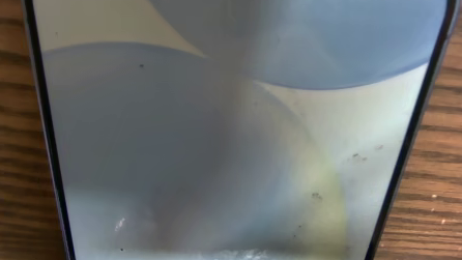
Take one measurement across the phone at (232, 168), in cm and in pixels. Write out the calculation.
Physical size: about 7.5 cm
Edge pixels: (52, 168), (403, 168)
Size in the image = 403 - 52 = 351 px
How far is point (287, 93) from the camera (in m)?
0.063
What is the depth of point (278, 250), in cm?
8.0
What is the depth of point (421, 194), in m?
0.086
